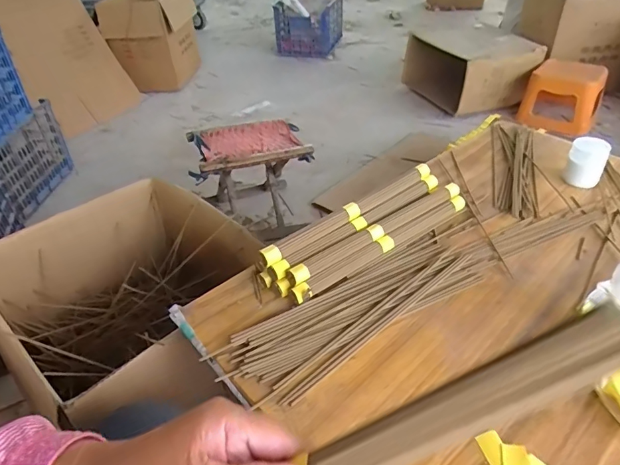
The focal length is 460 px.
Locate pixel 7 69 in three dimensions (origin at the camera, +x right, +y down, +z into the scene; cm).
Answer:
(-91.2, -49.1, 137.8)

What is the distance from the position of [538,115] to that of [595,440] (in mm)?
1667

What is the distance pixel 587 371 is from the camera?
0.606 feet

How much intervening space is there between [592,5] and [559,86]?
39.4 cm

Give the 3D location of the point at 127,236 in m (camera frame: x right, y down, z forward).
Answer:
(-0.357, 0.008, 0.893)

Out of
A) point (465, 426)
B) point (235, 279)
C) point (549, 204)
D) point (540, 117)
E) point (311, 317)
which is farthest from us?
point (540, 117)

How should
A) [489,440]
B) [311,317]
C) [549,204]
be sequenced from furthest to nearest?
1. [549,204]
2. [311,317]
3. [489,440]

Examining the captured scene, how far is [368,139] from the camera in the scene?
191.9 centimetres

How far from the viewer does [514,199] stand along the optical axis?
721 mm

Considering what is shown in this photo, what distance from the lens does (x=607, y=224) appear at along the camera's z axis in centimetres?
67.3

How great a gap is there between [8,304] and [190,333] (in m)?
0.471

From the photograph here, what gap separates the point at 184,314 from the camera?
0.574 metres

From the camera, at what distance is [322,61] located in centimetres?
249.8

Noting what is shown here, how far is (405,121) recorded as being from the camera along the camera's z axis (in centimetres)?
192.6

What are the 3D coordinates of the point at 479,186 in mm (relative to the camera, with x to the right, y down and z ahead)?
(283, -76, 762)

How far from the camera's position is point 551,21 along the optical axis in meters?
1.909

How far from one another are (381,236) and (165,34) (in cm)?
187.9

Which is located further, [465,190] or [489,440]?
[465,190]

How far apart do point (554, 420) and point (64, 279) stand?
843 mm

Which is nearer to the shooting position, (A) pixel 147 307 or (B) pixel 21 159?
(A) pixel 147 307

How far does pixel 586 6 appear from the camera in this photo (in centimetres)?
184.8

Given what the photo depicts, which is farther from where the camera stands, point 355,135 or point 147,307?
point 355,135

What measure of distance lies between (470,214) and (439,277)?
16.0 centimetres
